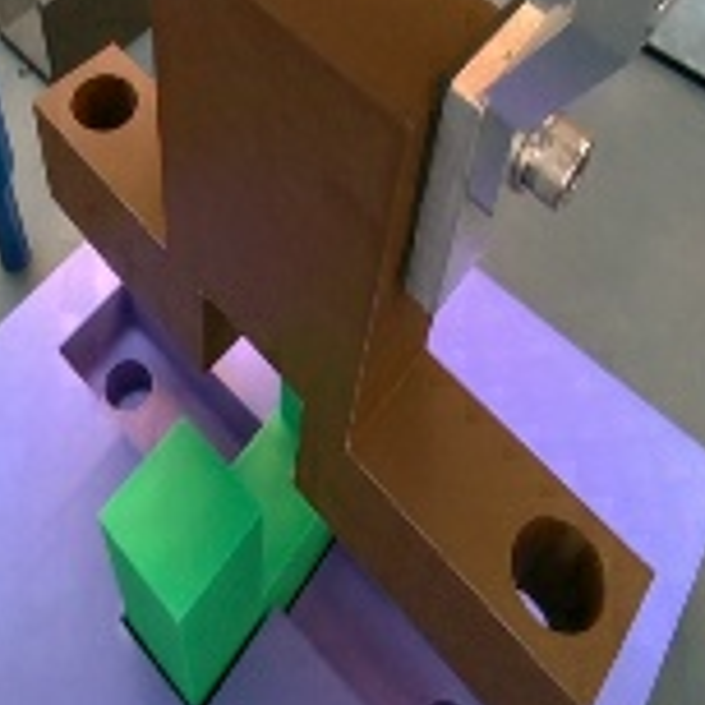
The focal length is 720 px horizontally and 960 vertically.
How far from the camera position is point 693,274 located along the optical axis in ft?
1.252

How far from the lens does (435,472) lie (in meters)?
0.168

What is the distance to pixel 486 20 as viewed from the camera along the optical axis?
4.85 inches

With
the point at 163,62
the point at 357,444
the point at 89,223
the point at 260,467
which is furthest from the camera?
the point at 260,467

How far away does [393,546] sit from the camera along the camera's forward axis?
0.170 metres

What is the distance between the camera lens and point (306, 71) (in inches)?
4.63

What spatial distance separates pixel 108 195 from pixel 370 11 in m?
0.103

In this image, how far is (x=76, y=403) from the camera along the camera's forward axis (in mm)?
250

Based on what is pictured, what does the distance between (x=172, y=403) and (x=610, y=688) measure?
6.51 inches

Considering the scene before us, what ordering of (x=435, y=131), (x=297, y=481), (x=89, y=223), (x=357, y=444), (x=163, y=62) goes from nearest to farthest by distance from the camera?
1. (x=435, y=131)
2. (x=163, y=62)
3. (x=357, y=444)
4. (x=297, y=481)
5. (x=89, y=223)

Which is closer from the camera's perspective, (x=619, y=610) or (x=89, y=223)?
(x=619, y=610)

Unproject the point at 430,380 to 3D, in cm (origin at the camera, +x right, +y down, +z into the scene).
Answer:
(1.9, 0.5, 18.0)

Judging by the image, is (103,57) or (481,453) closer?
(481,453)

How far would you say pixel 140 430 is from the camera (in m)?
0.271

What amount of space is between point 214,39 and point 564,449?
0.182 meters

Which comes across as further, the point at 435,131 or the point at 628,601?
the point at 628,601

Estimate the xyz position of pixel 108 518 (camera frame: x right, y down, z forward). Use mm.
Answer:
(-61, 31, 176)

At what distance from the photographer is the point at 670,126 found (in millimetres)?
429

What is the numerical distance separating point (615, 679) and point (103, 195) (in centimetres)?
18.7

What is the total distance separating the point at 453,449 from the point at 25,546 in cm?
14.3

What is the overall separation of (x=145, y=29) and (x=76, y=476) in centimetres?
26.0

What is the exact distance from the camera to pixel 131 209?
18.9 centimetres

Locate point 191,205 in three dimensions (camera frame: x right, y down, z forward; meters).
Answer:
(-0.037, -0.026, 0.163)
